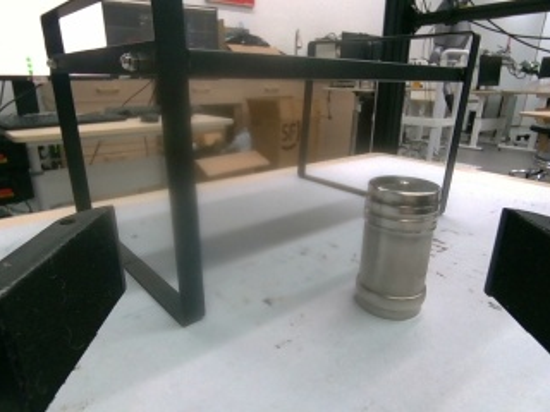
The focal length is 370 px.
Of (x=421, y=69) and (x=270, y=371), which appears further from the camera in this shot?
(x=421, y=69)

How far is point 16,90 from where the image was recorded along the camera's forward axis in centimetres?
141.8

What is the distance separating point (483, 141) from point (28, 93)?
4899 mm

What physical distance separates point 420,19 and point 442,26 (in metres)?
0.116

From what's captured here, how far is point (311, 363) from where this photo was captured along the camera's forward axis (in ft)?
0.620

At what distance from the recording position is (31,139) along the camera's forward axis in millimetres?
1099

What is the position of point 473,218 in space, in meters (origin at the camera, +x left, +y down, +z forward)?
(-0.209, 0.014, 0.396)

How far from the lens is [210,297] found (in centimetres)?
24.3

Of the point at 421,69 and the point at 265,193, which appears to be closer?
the point at 421,69

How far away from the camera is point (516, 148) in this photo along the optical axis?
4.600 meters

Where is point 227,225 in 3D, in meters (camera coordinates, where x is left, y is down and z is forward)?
(0.046, 0.019, 0.361)

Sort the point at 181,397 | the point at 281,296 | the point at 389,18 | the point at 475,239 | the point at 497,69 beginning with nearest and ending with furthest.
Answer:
the point at 181,397 < the point at 281,296 < the point at 475,239 < the point at 389,18 < the point at 497,69

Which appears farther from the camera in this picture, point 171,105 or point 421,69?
point 421,69

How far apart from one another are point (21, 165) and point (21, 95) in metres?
1.181

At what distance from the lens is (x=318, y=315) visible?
22.7 cm

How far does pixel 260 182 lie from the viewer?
1.676 feet

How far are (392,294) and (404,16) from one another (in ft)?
4.338

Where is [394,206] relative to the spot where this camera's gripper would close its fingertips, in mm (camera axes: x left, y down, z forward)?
(-58, -7, 90)

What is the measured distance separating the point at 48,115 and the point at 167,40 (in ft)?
4.830

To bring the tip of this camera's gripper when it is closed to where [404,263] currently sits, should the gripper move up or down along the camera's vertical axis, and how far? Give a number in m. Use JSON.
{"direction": "down", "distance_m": 0.025}

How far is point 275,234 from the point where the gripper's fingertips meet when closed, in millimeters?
230

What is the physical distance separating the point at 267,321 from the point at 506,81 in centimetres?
493.8

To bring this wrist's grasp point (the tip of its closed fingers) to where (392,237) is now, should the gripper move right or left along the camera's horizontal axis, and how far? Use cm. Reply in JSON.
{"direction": "right", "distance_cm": 5.8}

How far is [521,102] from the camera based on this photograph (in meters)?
4.344

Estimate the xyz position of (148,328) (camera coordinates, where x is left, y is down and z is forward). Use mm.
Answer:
(72, 70, 211)

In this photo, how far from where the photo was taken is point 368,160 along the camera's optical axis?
2.189 ft

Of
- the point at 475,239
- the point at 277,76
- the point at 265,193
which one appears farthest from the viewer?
the point at 265,193
